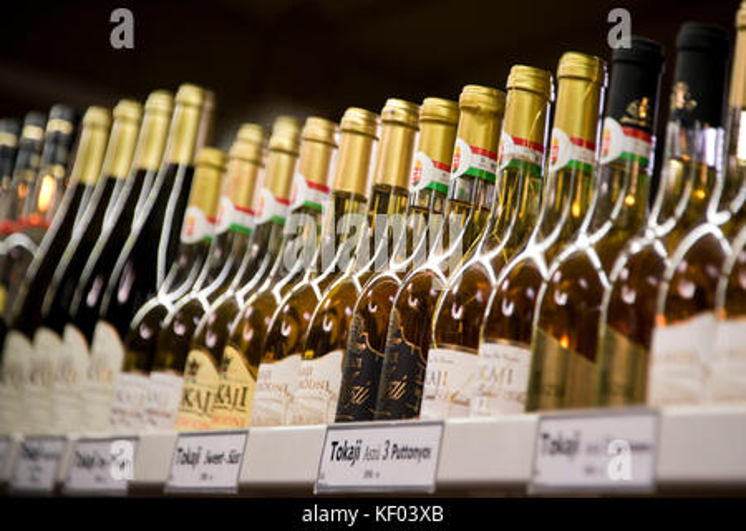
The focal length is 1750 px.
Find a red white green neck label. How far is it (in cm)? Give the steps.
Location: (625, 143)
Edge pixels: (602, 136), (652, 151)
Span in the image = √((652 − 602)² + (151 − 136)²) = 52 px
True span ≈ 3.5 cm
Distance = focal length × true span / span in the image = 1750 × 3.5 / 52 = 117.8 cm
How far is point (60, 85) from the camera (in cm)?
224.4
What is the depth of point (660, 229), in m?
1.213
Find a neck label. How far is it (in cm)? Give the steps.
Location: (571, 153)
Edge pixels: (552, 146), (594, 160)
Span in the image = √((594 − 552)² + (160 − 146)²) = 44 px
True span ≈ 3.1 cm
Distance = focal length × true span / span in the image = 1750 × 3.1 / 44 = 123.3 cm
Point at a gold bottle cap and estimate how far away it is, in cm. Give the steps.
Location: (397, 143)
Edge pixels: (390, 185), (403, 100)
Span in the image = √((403 − 390)² + (185 − 100)²) = 86 px
True span ≈ 6.9 cm
Distance = focal length × true span / span in the image = 1750 × 6.9 / 86 = 140.4 cm
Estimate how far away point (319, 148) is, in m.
1.485
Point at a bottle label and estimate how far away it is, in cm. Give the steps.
Location: (101, 377)
Edge pixels: (95, 430), (108, 324)
Span in the image = √((108 − 95)² + (430 − 324)²) = 107 px
True span ≈ 10.1 cm
Distance = focal length × true span / span in the image = 1750 × 10.1 / 107 = 165.2 cm
